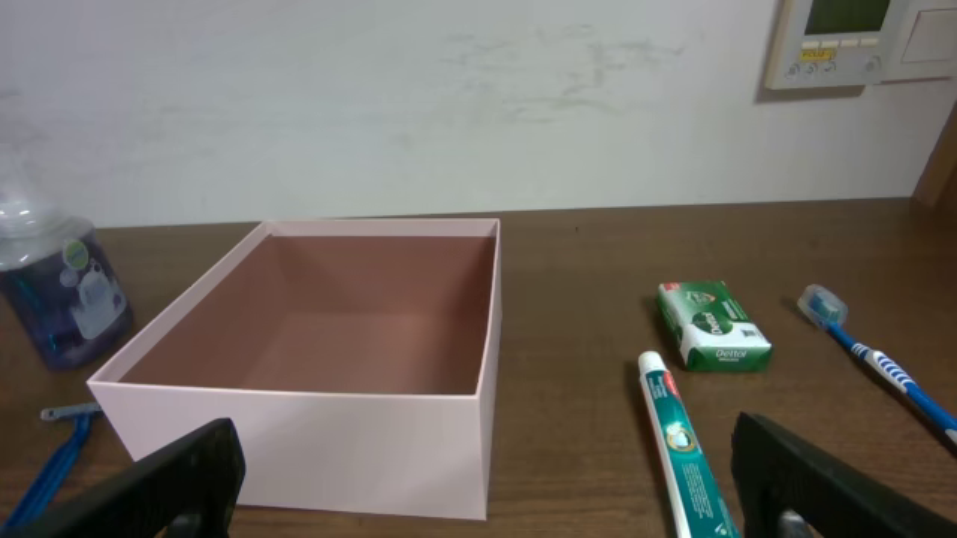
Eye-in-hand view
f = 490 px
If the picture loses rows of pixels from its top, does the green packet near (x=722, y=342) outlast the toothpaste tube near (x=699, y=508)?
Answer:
no
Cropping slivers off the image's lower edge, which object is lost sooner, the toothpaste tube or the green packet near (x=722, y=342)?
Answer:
the toothpaste tube
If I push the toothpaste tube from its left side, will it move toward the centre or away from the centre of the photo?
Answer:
away from the centre
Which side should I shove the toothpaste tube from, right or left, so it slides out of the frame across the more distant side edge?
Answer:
right
